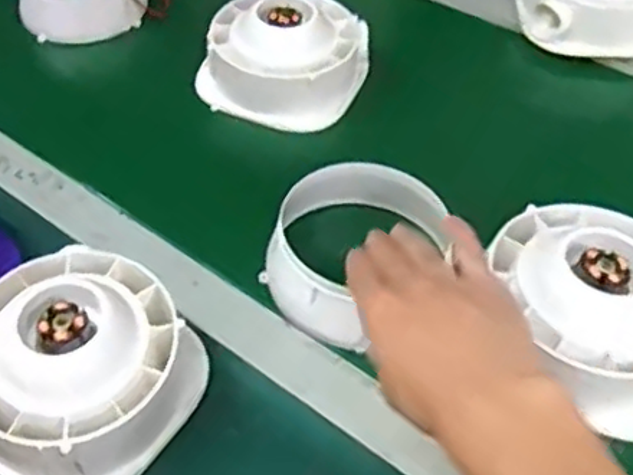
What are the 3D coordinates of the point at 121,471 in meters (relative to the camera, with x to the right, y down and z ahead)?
(-0.111, 0.132, 0.468)

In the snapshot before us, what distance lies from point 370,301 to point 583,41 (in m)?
0.417

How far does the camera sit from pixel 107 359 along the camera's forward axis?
44.5 centimetres

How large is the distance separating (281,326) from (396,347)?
0.504 ft

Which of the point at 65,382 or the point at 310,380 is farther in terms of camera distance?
the point at 310,380

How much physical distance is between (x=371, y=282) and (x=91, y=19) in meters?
0.438

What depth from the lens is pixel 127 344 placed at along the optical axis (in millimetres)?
455

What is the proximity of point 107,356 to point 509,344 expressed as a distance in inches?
8.41

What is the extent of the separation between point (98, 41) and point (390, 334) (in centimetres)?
48.9

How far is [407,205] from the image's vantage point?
1.874 ft

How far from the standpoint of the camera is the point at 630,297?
506 millimetres

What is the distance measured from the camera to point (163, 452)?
1.580ft

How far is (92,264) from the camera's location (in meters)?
0.512

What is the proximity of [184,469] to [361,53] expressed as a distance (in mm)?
387

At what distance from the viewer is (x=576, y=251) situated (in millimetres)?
521

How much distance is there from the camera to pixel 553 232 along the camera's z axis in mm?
554

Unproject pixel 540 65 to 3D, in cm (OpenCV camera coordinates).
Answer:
(21.4, -16.6, 79.0)

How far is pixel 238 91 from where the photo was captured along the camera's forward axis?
68.9 centimetres

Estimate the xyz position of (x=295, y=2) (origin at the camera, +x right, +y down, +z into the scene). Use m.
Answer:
(-0.017, -0.203, 0.680)

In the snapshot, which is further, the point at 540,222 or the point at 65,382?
the point at 540,222

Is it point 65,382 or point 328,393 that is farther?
point 328,393
